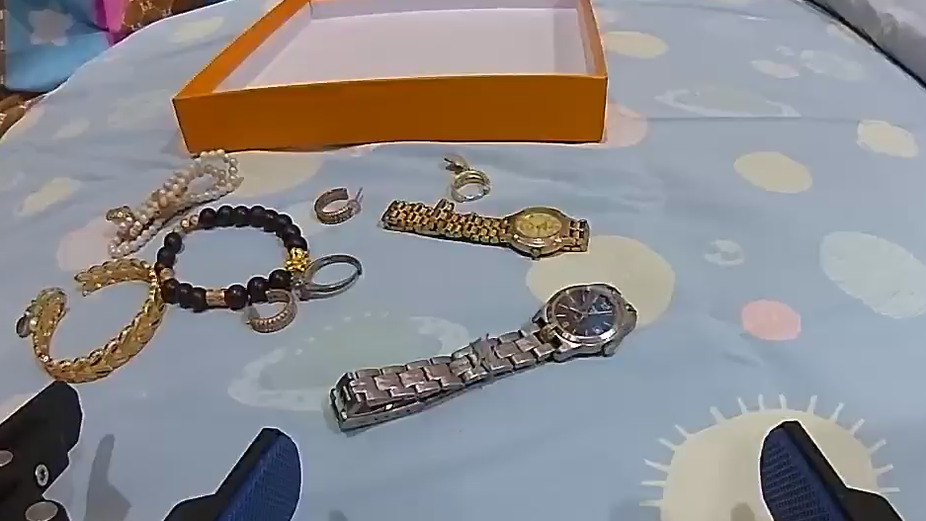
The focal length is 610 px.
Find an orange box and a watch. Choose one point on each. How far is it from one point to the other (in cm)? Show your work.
Orange box: at (481, 53), depth ~ 35.6 cm
Watch: at (586, 316), depth ~ 18.3 cm
Difference across the image ~ 15.3 cm
Depth difference = 35.6 - 18.3 = 17.3 cm
Distance = sqrt(difference across the image**2 + depth difference**2) = sqrt(15.3**2 + 17.3**2) = 23.1 cm
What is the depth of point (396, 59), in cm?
35.4
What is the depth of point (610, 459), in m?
0.153
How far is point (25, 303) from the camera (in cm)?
19.7
